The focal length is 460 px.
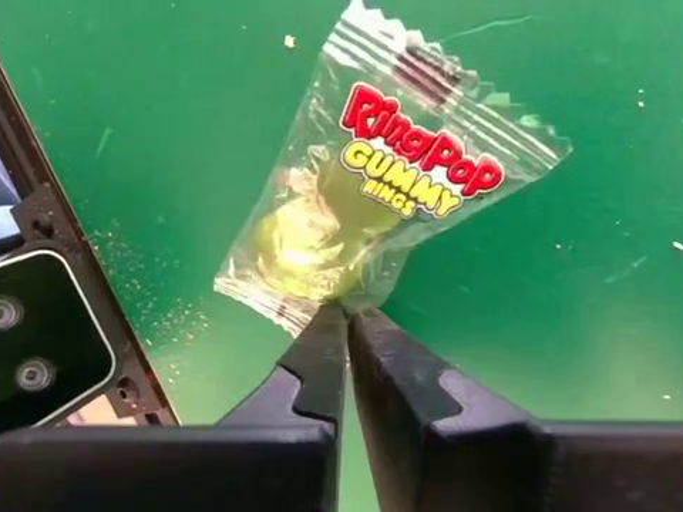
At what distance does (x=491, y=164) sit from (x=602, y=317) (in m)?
0.034

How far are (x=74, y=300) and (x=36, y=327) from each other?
0.041 feet

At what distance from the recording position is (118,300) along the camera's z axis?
134 mm

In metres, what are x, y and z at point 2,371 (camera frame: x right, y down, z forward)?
(-0.084, 0.029, 0.109)

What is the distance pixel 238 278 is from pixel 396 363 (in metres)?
0.052

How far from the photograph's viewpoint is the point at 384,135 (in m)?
0.087

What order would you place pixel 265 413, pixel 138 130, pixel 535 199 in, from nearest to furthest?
pixel 265 413 → pixel 535 199 → pixel 138 130

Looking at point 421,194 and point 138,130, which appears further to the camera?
point 138,130

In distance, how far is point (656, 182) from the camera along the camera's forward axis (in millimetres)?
77

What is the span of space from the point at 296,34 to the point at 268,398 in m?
0.069

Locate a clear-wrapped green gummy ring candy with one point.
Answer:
(387,177)

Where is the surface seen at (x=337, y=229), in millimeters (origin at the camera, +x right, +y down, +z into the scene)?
(-1, -6, 97)

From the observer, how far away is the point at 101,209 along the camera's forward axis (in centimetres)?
12.5

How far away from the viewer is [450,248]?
3.65 inches

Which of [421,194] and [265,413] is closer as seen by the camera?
[265,413]

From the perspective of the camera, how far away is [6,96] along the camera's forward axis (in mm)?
125

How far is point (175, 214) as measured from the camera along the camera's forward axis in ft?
0.379

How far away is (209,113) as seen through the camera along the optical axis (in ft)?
0.337
